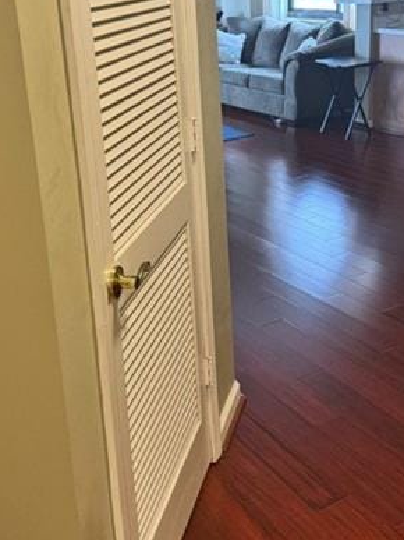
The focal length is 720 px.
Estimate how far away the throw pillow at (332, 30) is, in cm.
668.0
